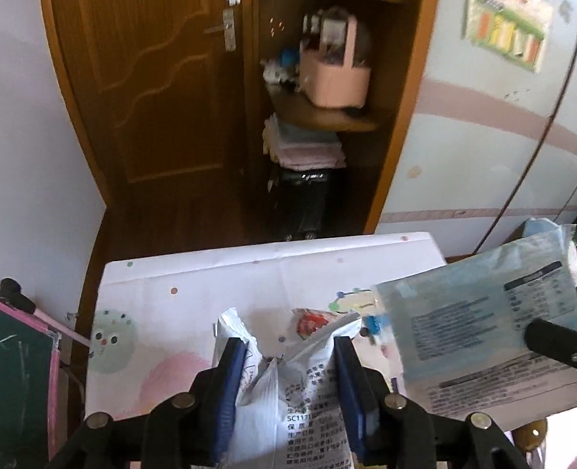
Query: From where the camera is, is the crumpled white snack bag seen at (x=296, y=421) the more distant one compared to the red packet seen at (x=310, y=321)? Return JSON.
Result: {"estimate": false}
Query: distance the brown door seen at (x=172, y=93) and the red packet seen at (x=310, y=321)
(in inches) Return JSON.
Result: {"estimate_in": 46.7}
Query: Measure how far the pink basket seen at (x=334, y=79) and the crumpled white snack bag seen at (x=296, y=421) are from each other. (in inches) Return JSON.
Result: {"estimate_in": 34.7}
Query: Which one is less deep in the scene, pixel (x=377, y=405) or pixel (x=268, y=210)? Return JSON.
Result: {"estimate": "pixel (x=377, y=405)"}
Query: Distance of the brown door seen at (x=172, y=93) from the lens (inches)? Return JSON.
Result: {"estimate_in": 44.3}
